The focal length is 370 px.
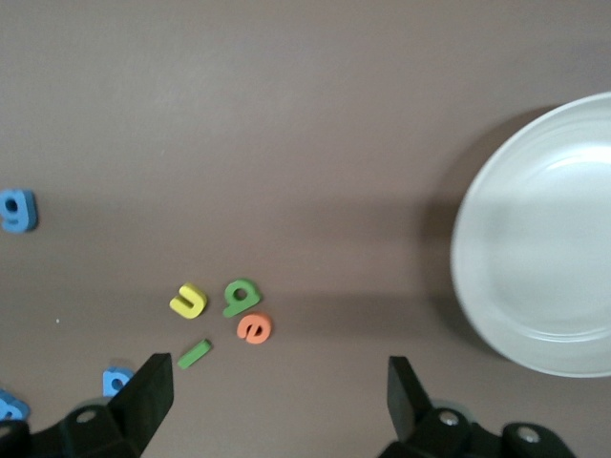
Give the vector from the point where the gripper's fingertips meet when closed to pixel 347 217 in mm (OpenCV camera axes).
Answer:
(40, -70, 115)

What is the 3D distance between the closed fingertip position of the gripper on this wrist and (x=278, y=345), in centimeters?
14.7

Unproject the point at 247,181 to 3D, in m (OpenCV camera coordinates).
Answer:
(-0.045, -0.037, 0.278)

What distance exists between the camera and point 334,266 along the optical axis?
28.8 centimetres

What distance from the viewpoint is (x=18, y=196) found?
27.9 centimetres

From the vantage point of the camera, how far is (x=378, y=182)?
0.890 feet

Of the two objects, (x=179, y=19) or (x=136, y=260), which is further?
(x=136, y=260)

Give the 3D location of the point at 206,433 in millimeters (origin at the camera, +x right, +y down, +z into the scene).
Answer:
(-91, 183, 329)

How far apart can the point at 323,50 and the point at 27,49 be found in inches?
8.50

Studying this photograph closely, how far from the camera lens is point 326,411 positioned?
31.7 centimetres

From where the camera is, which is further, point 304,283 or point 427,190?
point 304,283

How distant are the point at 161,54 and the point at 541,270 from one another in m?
0.32

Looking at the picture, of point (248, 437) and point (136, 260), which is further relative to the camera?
point (248, 437)

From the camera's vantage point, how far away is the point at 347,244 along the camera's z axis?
28.3cm

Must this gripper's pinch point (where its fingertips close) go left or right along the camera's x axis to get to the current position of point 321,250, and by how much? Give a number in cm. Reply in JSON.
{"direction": "right", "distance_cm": 2.1}

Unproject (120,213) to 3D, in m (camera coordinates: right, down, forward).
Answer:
(-0.147, -0.014, 0.289)

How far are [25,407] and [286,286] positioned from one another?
269mm

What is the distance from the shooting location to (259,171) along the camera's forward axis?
10.83 inches

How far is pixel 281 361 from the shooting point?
30.9 centimetres

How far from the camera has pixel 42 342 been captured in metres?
0.32

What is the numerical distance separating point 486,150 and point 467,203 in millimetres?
48

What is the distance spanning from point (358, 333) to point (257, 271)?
96mm

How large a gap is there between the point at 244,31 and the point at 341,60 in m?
0.07

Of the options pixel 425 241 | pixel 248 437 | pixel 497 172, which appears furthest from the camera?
pixel 248 437

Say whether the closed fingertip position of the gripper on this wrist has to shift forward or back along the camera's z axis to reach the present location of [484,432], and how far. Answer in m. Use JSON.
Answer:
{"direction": "back", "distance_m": 0.058}

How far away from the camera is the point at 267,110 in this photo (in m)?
0.27

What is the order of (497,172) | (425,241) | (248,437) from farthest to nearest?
1. (248,437)
2. (425,241)
3. (497,172)
